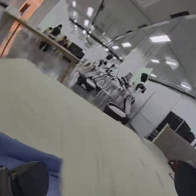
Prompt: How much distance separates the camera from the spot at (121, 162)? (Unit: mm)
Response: 623 millimetres

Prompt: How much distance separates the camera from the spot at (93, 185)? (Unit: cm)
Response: 34.3 centimetres

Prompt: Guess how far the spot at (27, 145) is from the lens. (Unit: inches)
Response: 12.5 inches

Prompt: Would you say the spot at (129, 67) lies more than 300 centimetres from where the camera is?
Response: yep

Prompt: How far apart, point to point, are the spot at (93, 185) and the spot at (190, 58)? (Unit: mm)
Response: 7362 millimetres

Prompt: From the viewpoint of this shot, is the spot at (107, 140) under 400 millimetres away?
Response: nope

